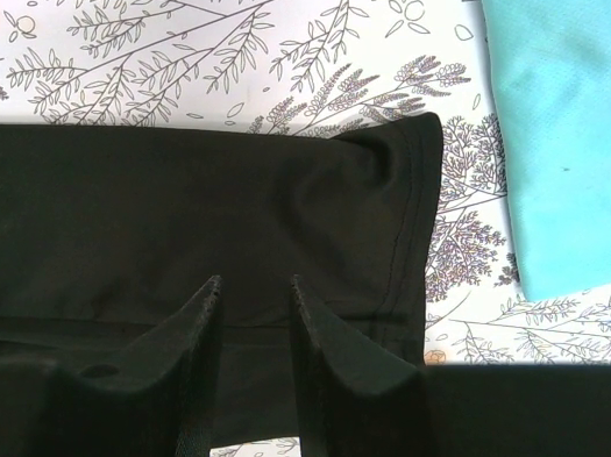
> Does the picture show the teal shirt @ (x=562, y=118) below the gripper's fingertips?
No.
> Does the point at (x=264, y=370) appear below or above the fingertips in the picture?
Below.
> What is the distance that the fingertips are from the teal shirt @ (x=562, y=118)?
15 centimeters.
